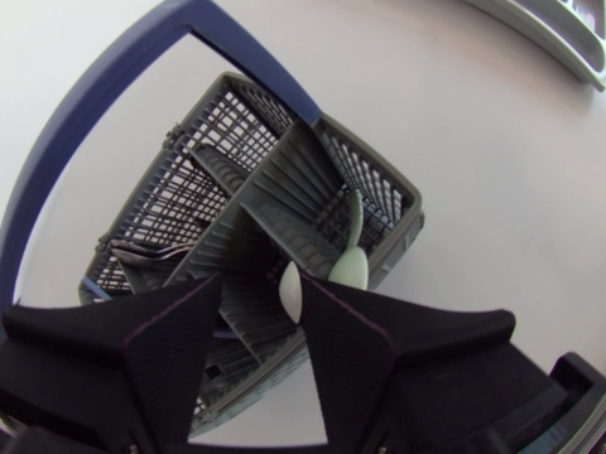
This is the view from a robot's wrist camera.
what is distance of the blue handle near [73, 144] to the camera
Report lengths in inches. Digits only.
2.3
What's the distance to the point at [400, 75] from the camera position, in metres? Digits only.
0.246
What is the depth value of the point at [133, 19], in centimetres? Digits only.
37.0
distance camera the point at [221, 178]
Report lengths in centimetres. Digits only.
16.8
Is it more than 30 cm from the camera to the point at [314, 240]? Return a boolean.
false
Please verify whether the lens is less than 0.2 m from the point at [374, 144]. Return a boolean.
false
